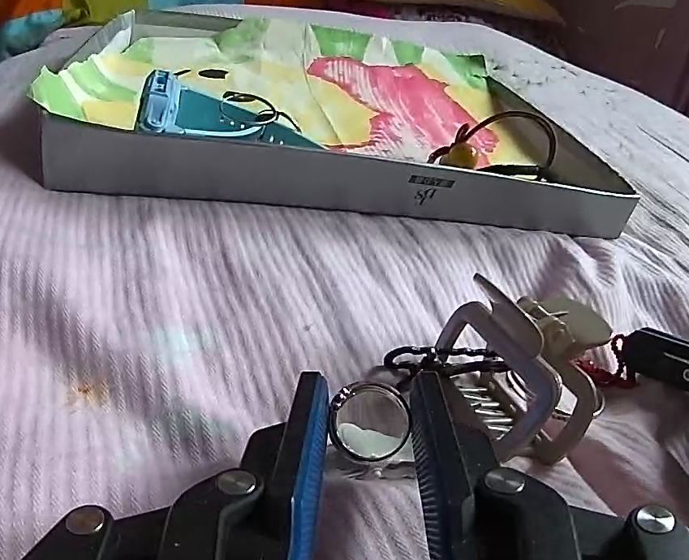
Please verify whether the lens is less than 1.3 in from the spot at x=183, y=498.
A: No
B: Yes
A: No
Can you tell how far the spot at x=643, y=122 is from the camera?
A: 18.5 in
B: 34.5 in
A: 18.5 in
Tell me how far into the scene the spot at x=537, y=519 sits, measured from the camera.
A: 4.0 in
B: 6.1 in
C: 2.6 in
C: 2.6 in
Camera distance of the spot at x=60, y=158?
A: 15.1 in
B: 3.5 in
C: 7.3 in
C: 7.3 in
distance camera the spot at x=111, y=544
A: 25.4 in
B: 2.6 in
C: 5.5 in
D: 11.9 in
B: 2.6 in
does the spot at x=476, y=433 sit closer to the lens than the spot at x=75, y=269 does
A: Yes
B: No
A: Yes
